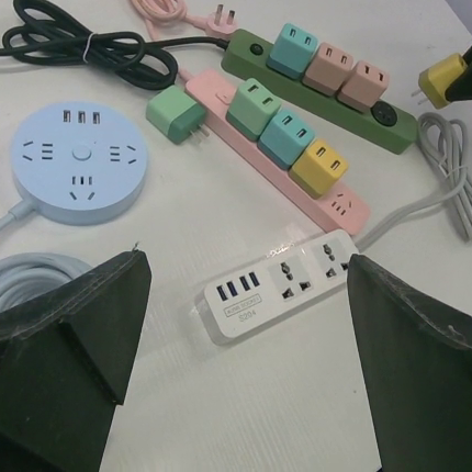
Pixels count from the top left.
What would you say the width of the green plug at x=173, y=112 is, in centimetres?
5.0 centimetres.
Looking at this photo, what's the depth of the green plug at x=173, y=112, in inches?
16.2 inches.
